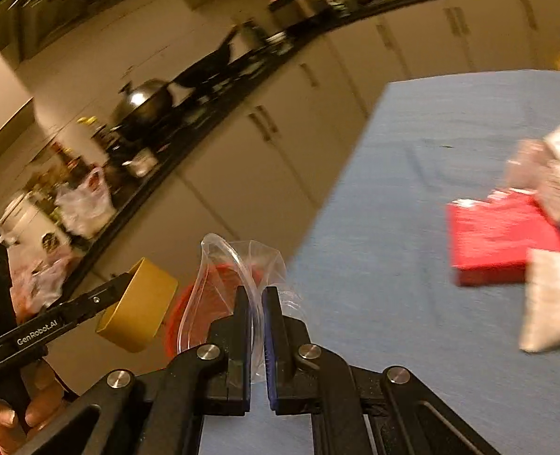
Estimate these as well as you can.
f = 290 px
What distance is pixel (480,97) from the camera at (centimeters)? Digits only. 33.6
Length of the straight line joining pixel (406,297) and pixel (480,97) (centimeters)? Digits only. 35.0
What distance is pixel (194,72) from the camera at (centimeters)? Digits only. 103.3
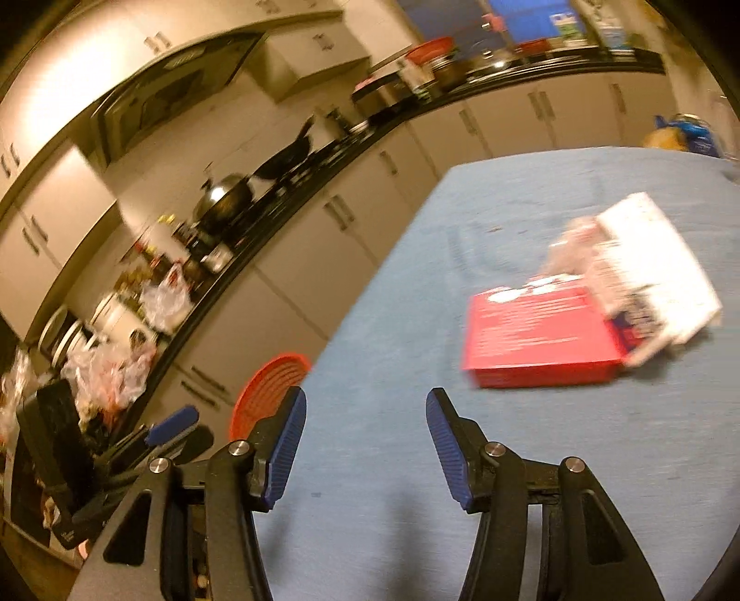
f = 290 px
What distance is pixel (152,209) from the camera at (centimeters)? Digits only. 95.0
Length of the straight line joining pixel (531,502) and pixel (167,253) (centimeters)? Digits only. 140.4
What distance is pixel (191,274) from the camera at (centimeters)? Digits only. 93.1
